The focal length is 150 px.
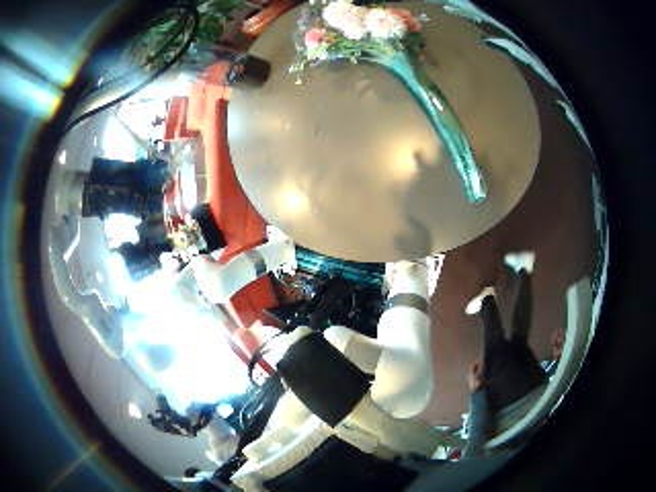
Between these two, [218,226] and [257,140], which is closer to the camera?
[257,140]

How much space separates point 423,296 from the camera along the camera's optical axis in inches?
10.08

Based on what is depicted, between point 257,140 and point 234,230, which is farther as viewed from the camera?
point 234,230

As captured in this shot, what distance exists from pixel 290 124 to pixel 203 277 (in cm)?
46.9

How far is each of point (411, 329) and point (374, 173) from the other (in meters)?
0.277

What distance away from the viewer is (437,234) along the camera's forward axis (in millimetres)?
246

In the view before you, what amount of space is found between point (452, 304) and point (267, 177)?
139.4 cm

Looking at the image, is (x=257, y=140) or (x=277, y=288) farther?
(x=277, y=288)

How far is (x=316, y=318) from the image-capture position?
0.373 meters

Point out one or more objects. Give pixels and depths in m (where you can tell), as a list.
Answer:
- bouquet [390, 52]
- round table [349, 185]: 0.308 m

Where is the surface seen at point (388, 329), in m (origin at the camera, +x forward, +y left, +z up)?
(0.222, -0.105, -0.142)

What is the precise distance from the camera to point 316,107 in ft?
0.909

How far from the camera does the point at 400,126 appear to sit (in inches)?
8.51

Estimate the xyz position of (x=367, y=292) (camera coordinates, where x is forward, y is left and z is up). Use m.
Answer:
(0.454, -0.135, -0.152)

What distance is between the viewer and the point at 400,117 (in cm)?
21.0

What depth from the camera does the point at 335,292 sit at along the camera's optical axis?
0.453 meters

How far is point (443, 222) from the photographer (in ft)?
0.766

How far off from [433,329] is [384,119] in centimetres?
149.8
